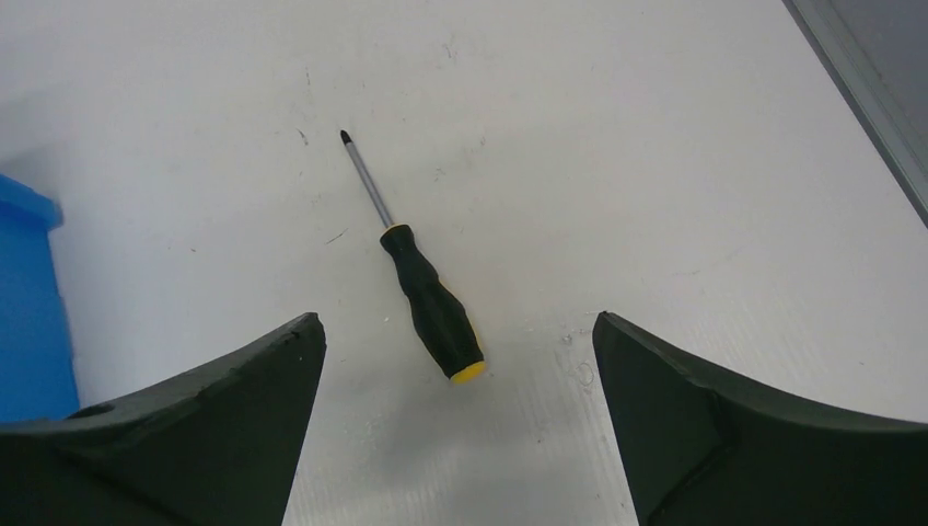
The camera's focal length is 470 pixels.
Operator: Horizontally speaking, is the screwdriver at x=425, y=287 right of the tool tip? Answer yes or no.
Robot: no
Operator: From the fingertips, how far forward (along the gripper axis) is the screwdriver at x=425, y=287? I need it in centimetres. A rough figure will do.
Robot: The remaining forward travel before the fingers are even with the screwdriver at x=425, y=287 is 6 cm.
